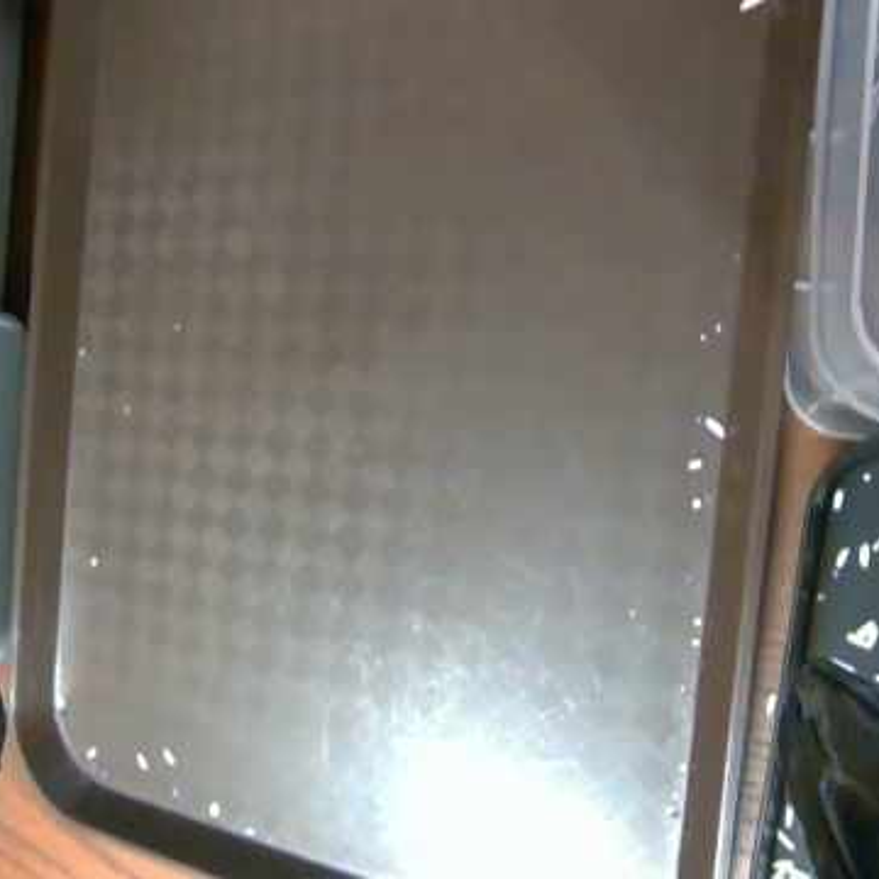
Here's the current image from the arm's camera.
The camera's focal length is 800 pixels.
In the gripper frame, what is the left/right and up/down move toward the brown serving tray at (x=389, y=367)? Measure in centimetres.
Right 0.2 centimetres; down 2.9 centimetres.
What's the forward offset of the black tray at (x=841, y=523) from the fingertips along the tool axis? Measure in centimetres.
13.4 centimetres.
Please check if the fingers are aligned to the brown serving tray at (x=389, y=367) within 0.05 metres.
Yep.
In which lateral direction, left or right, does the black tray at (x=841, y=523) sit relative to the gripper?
Right.
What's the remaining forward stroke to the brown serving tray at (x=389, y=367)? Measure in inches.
8.2 inches.
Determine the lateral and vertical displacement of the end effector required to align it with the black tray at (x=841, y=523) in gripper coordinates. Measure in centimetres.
Right 13.8 centimetres; down 5.1 centimetres.
